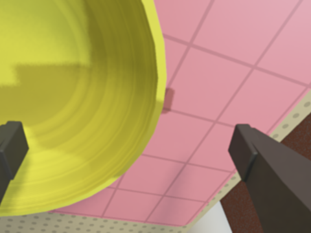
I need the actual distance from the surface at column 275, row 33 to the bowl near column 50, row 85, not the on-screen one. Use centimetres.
~11.3 centimetres
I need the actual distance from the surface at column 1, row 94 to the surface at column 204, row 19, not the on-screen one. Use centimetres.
~10.4 centimetres
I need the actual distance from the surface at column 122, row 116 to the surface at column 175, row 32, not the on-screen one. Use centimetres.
~4.7 centimetres
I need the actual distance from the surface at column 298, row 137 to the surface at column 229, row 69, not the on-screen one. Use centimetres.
~48.2 centimetres
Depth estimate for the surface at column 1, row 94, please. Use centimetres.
~11.9 centimetres
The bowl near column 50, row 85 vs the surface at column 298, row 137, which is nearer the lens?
The bowl near column 50, row 85
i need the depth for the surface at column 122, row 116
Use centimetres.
~11.6 centimetres
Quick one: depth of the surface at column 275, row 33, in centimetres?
~12.7 centimetres
